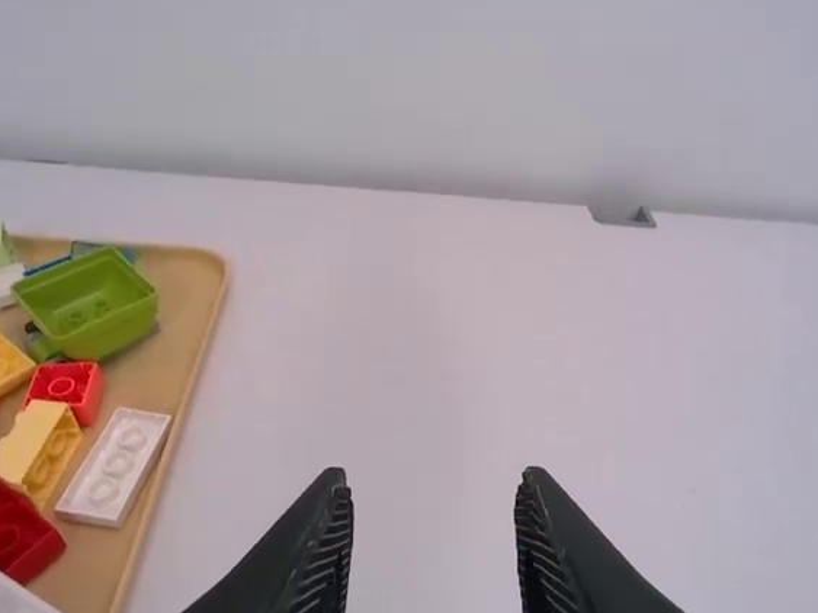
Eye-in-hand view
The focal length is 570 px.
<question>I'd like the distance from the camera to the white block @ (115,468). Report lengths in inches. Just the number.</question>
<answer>12.1</answer>
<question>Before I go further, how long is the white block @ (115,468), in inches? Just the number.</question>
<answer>2.6</answer>
